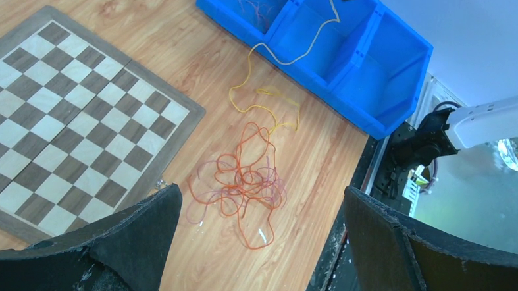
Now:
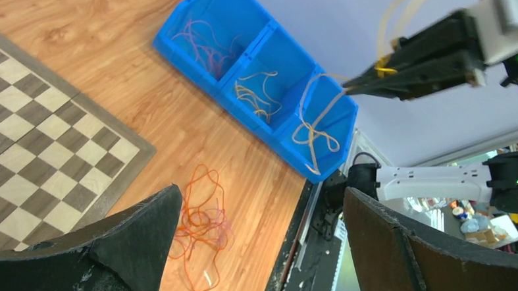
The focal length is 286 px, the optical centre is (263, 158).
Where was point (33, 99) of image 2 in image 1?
[92, 70]
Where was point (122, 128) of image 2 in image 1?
[172, 91]
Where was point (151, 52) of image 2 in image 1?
[196, 14]
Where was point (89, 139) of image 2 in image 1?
[143, 104]
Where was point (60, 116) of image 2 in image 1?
[116, 84]
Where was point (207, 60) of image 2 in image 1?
[254, 14]
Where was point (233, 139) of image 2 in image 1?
[286, 96]
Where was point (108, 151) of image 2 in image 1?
[160, 114]
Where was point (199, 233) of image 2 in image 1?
[252, 192]
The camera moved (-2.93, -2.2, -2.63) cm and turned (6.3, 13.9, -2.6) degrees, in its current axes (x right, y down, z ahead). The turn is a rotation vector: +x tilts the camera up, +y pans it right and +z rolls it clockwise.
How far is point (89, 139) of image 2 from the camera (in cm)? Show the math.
Same point in image 1: (143, 104)
Lens distortion: small
Without the rotation = (143, 104) rotated by (-6.3, -13.9, 2.6) degrees = (56, 123)
Shift in x = 56 - 89 = -33 px
Pixels from centre = 56 - 263 = -207 px
Depth = (focal length × move right - pixels from centre × move ahead) / shift = (286 × (-2.93) - (-207) × (-2.63)) / (-33) = (-837.98 - 544.41) / (-33) = -1382.39 / (-33) = 41.9 cm
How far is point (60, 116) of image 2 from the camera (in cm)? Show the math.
Same point in image 1: (116, 84)
Lens distortion: small
Without the rotation = (116, 84) rotated by (-6.3, -13.9, 2.6) degrees = (23, 98)
Shift in x = 23 - 60 = -37 px
Pixels from centre = 23 - 263 = -240 px
Depth = (focal length × move right - pixels from centre × move ahead) / shift = (286 × (-2.93) - (-240) × (-2.63)) / (-37) = (-837.98 - 631.2) / (-37) = -1469.18 / (-37) = 39.7 cm
